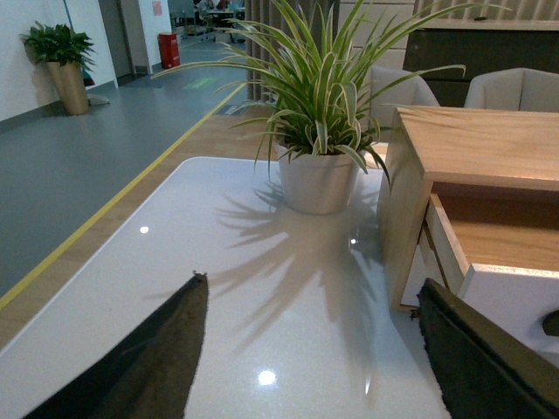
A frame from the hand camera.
- From where this photo was taken, how far away is the point at x=275, y=308?
(1) 4.2 in
(2) 11.3 in
(3) 18.5 in
(4) 6.8 in
- 3
- From where this photo was taken, how far away is the point at x=269, y=77?
(1) 46.4 in
(2) 5.1 in
(3) 22.2 in
(4) 10.6 in
- 3
- From where this photo was taken, how far away is the point at x=408, y=356?
(1) 3.1 in
(2) 4.4 in
- 1
- From where this photo was taken, how far away is the point at x=399, y=278?
(1) 8.7 in
(2) 17.0 in
(3) 4.5 in
- 2
- From where this photo was taken, how far away is the point at x=541, y=242?
(1) 14.6 in
(2) 6.8 in
- 1
- From where this photo was taken, how far away is the point at x=313, y=329?
(1) 8.3 in
(2) 17.3 in
(3) 4.0 in
- 2
